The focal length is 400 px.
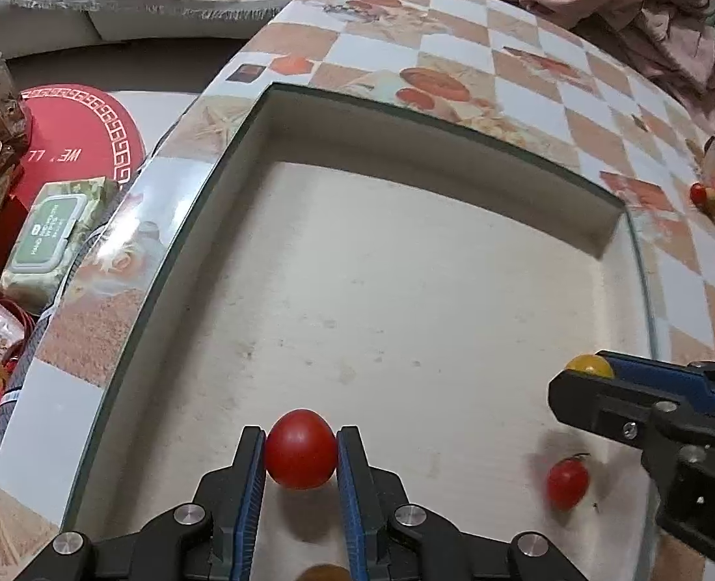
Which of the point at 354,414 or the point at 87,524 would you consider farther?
the point at 354,414

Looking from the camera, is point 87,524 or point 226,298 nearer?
point 87,524

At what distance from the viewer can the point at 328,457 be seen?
0.355 feet

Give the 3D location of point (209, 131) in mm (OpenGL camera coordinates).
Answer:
(-83, 95, -211)

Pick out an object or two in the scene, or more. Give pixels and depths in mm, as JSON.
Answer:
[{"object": "shallow white tray", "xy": [428, 295], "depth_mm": 176}, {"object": "checkered worktop", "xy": [545, 67], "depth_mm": 331}, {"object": "small red tomato", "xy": [568, 481], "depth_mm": 129}]

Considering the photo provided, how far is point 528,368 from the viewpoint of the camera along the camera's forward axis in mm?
167

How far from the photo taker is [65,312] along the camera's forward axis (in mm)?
147

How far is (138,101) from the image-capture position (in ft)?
3.271

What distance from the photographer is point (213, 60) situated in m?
1.108

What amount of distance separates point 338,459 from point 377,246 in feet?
0.337

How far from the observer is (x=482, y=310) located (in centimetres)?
17.7

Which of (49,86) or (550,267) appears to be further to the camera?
(49,86)

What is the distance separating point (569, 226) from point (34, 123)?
0.742 m

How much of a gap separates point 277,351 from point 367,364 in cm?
3.6

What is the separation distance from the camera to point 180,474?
4.82 inches

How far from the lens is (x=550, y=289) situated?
0.627ft

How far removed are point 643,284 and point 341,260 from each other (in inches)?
6.06

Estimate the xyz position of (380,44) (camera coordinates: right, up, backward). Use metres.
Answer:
(0.026, 0.203, -0.287)
